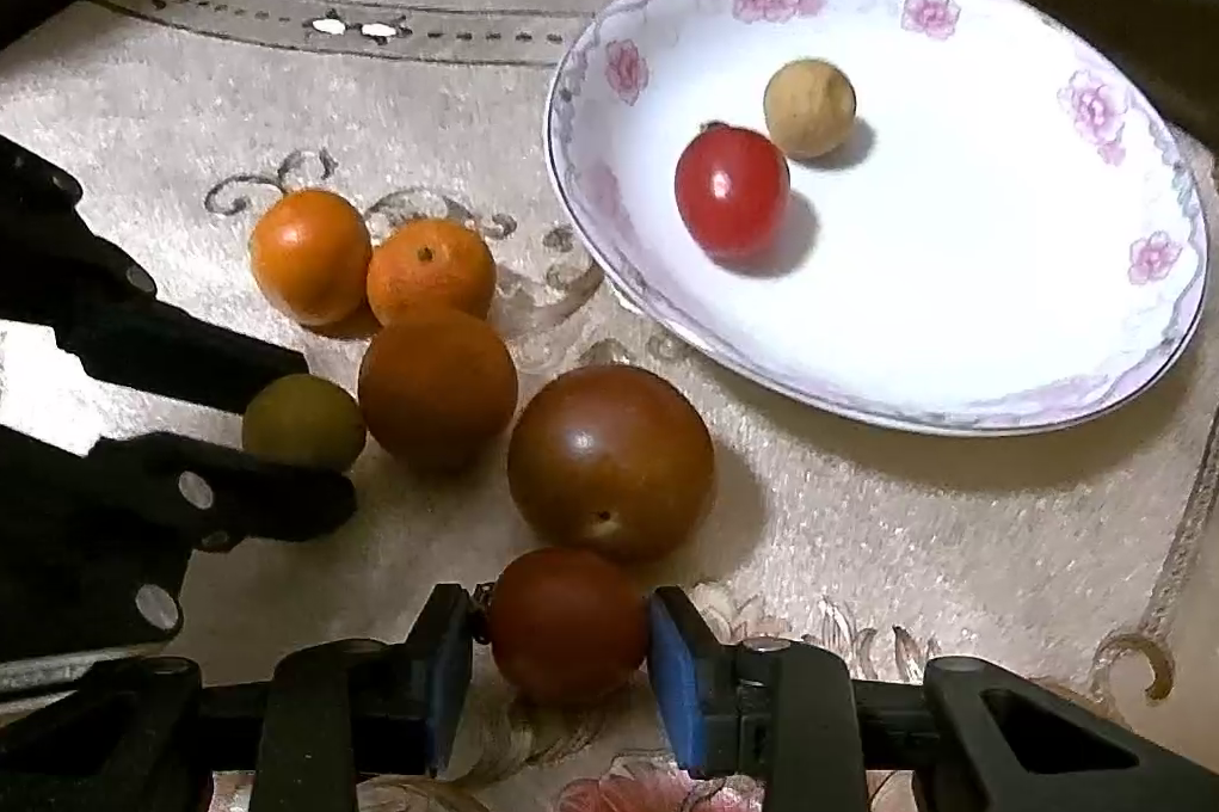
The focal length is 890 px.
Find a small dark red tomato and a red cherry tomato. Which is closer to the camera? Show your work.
Small dark red tomato: pixel (568, 625), depth ≈ 13.3 cm
Red cherry tomato: pixel (730, 192), depth ≈ 20.3 cm
Depths: 13.3 < 20.3
Closer to the camera: small dark red tomato
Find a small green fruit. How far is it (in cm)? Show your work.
Position in the image: (302, 422)
Edge pixels: (245, 412), (366, 428)
Apparent size = √((366 - 245)² + (428 - 412)²) = 122 px
True size ≈ 2.5 cm
Distance from the camera = focal length · true size / apparent size = 890 · 2.5 / 122 = 18.2 cm
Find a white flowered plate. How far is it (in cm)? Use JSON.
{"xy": [1040, 318], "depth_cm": 20.2}
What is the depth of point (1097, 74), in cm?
22.3
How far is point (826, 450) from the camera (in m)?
0.196
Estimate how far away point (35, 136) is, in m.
0.266
